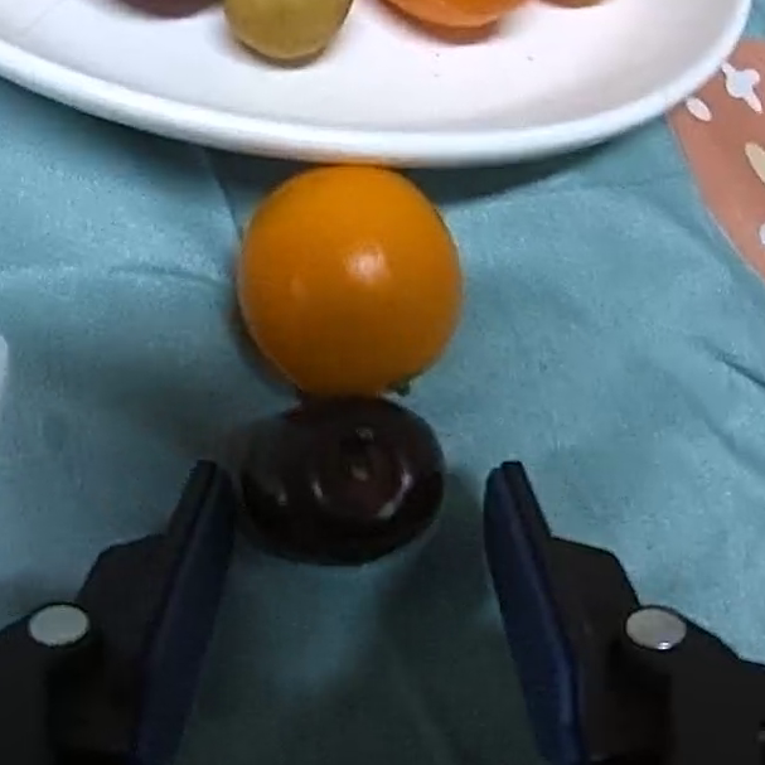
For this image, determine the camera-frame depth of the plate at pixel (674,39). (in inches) 6.7 in
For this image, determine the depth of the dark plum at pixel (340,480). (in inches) 4.3 in
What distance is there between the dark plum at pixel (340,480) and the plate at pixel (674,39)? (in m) 0.132 m
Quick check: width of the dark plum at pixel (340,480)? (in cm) 3.1 cm
